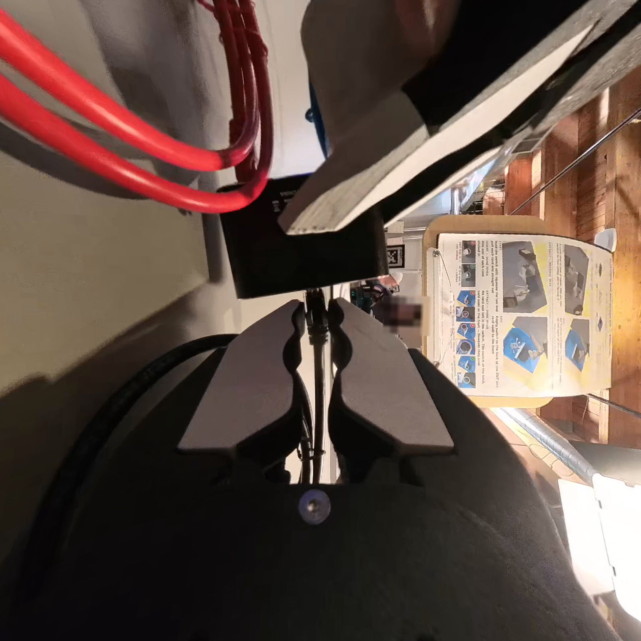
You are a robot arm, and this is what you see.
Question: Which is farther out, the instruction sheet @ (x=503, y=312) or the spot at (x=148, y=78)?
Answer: The instruction sheet @ (x=503, y=312).

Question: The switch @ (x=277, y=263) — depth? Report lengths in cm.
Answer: 12.2 centimetres.

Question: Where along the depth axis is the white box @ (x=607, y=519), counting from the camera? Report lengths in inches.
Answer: 19.2 inches.

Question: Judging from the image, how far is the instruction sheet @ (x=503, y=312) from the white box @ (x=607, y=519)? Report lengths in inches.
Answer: 16.8 inches.

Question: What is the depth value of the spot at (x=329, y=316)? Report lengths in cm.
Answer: 12.7 centimetres.

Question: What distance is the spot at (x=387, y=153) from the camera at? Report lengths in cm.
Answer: 7.6 centimetres.

